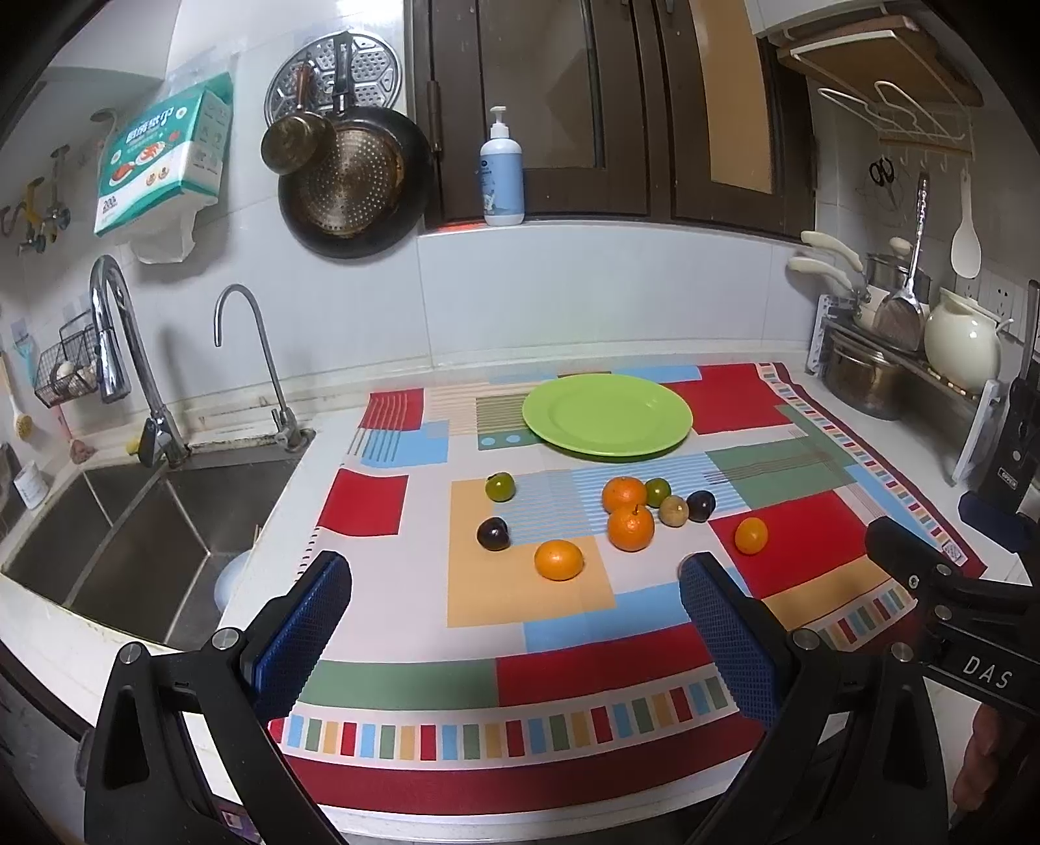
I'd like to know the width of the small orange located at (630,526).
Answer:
roughly 39 millimetres
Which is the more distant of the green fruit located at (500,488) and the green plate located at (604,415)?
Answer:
The green plate is farther.
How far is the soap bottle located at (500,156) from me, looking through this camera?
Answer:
The camera is 441 millimetres from the soap bottle located at (500,156).
